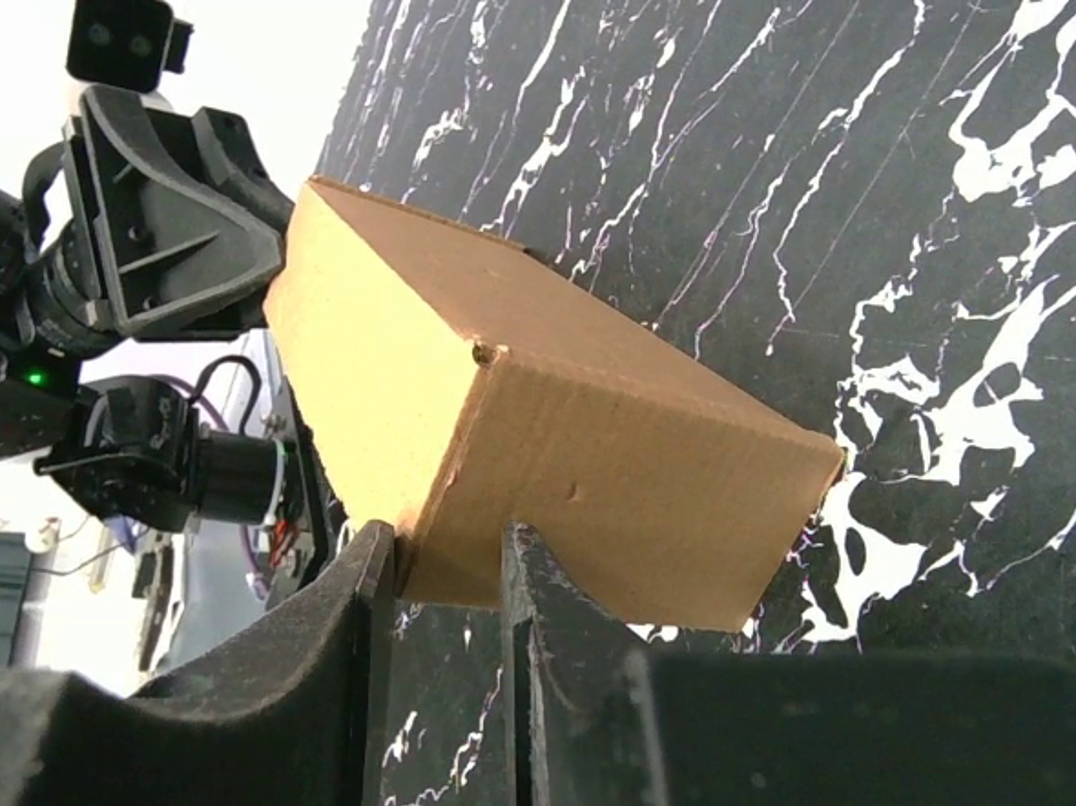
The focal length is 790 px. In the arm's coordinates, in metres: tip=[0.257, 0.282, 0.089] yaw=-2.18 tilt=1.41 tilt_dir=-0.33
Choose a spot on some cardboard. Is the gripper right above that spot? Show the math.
Cardboard: at (506, 409)
Spot straight below the gripper: (461, 540)
Error right in the image: about 0.020 m
Error up in the image: about 0.018 m
Image right, in the arm's axes = (cos(yaw), sin(yaw)) = (cos(-2.18), sin(-2.18)) = (-0.572, -0.820)
Image up, in the arm's axes = (-sin(yaw), cos(yaw)) = (0.820, -0.572)
Move = error right * image right + error up * image up = 0.020 * (-0.572, -0.820) + 0.018 * (0.820, -0.572) = (0.003, -0.027) m
Target = tip + move = (0.257, 0.282) + (0.003, -0.027) = (0.260, 0.255) m
Distance to move = sqrt(0.003^2 + (-0.027)^2) = 0.027 m
Lined up (within 0.02 m)? 0.027 >= 0.02, so no
